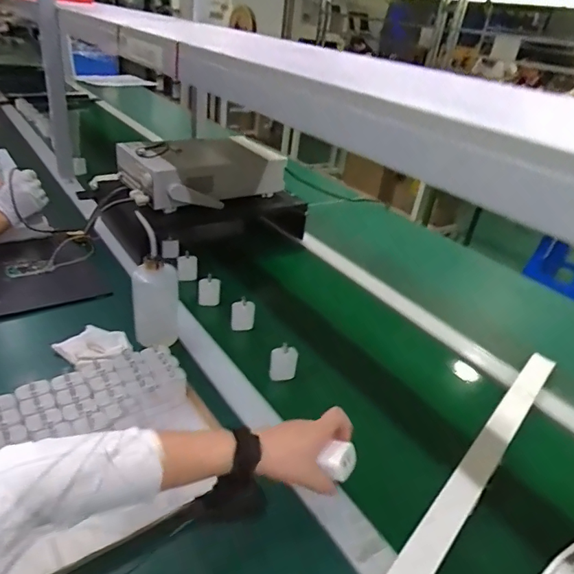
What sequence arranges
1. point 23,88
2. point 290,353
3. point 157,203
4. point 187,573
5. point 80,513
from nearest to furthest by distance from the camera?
point 80,513
point 187,573
point 290,353
point 157,203
point 23,88

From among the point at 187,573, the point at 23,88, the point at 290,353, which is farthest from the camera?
the point at 23,88

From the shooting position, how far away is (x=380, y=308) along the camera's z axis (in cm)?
104.2

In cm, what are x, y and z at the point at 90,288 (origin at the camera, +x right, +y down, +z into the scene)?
(-38.1, 0.3, 89.9)

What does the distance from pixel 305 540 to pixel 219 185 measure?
773 mm

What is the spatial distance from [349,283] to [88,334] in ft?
1.826

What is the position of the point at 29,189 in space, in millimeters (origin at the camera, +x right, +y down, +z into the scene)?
(-553, -210, 998)

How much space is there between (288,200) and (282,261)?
16.5 centimetres

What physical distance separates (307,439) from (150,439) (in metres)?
0.167

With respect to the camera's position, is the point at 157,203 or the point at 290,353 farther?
the point at 157,203

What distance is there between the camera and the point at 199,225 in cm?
106.5

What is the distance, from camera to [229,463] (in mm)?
468

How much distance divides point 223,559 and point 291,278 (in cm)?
64.9

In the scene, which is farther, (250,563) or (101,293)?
(101,293)

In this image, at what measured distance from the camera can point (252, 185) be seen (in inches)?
43.86

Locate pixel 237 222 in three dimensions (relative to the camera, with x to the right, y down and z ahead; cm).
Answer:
(-11.8, -15.4, 111.5)

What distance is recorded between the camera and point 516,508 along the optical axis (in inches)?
24.05

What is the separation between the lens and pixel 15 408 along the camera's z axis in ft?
1.913

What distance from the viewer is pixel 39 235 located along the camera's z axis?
104.9 cm

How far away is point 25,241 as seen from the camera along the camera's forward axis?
1037 mm

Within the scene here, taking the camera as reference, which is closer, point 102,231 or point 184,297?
point 184,297

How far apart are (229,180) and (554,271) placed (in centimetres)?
222.0

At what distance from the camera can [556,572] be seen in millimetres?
362
